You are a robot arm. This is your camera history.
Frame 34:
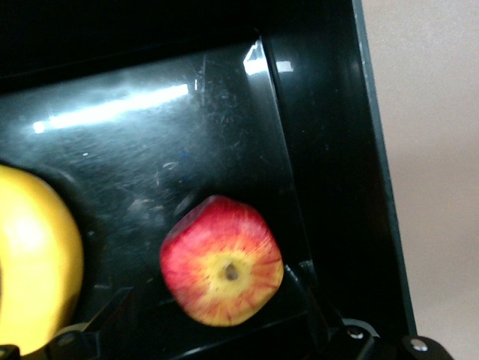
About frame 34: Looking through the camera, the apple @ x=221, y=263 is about 149 mm away.
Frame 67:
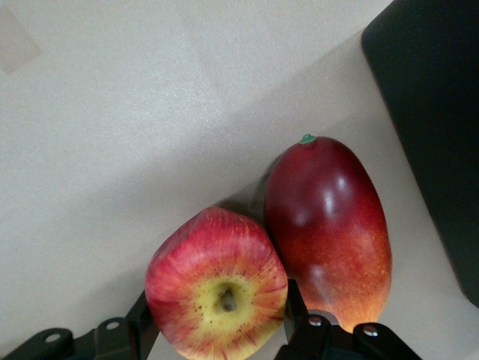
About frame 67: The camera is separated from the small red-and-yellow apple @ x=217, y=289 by 129 mm.
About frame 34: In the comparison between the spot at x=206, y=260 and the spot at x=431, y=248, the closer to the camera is the spot at x=206, y=260.
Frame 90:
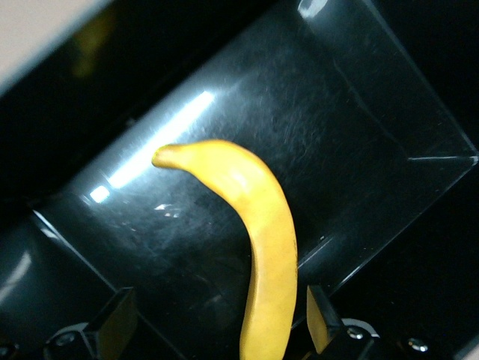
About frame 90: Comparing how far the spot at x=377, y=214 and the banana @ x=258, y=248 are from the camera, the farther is the spot at x=377, y=214.
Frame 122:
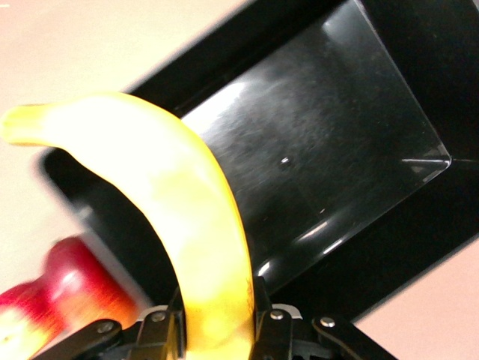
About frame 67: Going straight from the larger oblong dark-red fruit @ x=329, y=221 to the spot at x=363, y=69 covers 111 mm.
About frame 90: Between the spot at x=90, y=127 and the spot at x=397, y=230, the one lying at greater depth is the spot at x=397, y=230.
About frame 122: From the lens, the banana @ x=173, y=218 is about 115 mm away.
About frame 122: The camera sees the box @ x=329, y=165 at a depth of 309 mm.
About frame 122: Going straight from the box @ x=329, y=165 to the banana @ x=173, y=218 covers 231 mm.
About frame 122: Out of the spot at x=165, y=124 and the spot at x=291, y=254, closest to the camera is the spot at x=165, y=124.
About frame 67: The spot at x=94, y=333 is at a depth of 108 mm.
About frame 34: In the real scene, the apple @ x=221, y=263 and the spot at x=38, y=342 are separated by 117 mm, point to point.
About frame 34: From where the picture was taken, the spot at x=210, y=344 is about 223 mm away.
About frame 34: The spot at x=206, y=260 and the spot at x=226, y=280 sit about 16 mm from each other.
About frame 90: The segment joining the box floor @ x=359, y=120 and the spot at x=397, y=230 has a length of 99 mm.
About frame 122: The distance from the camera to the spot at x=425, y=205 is 288 mm.
